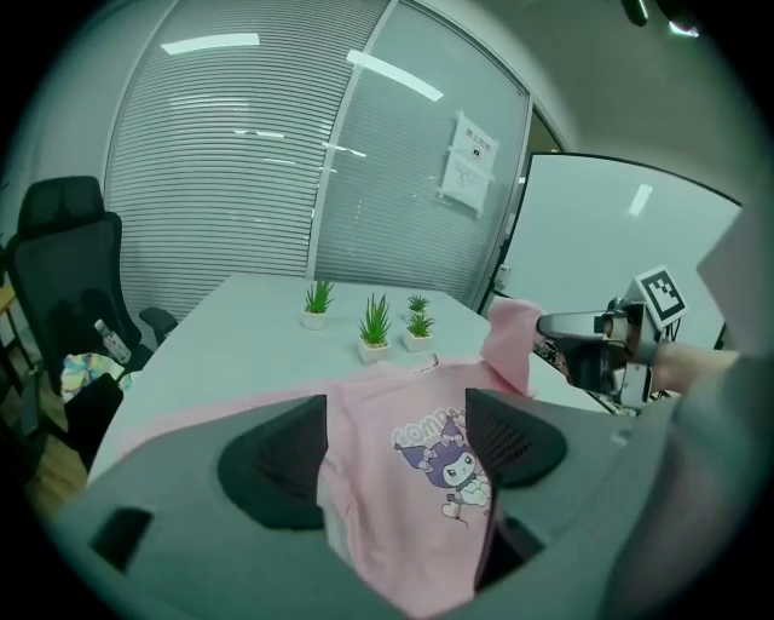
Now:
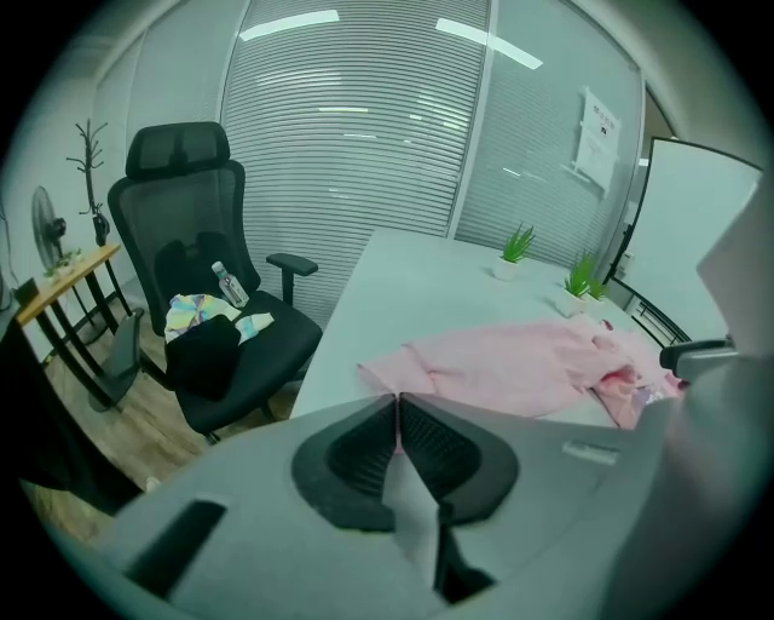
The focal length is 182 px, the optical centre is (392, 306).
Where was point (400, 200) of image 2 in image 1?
[256, 245]
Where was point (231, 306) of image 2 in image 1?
[116, 364]
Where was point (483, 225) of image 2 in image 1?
[344, 261]
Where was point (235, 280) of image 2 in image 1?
[116, 336]
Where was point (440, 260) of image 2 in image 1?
[257, 316]
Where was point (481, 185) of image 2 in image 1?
[337, 223]
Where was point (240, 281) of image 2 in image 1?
[121, 337]
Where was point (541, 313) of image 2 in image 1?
[328, 366]
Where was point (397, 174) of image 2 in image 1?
[251, 221]
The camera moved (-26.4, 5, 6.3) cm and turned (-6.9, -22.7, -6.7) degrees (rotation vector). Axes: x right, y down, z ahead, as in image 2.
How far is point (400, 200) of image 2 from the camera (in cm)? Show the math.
In image 1: (256, 245)
Lens distortion: too large to triangulate
Estimated depth ≈ 65.8 cm
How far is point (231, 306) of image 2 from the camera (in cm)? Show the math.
In image 1: (116, 364)
Lens distortion: too large to triangulate
Estimated depth ≈ 59.4 cm
